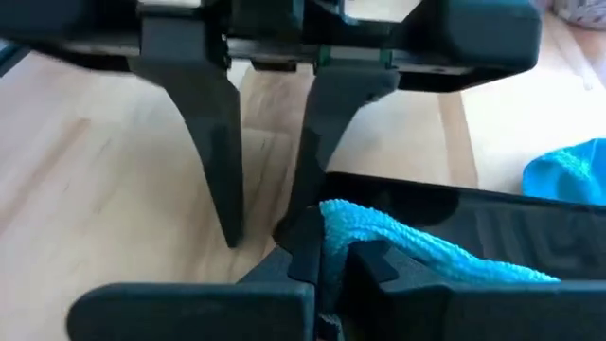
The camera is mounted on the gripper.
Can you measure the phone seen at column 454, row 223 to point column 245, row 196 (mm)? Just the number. 101
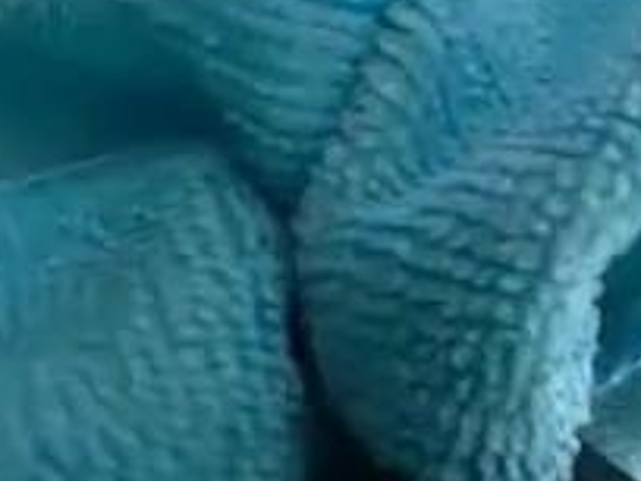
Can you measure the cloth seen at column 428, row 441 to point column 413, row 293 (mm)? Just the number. 12
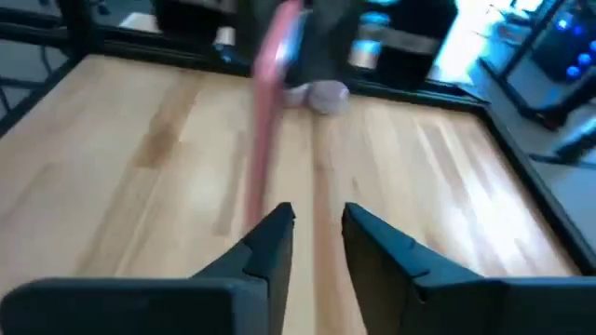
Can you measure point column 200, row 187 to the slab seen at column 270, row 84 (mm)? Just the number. 280
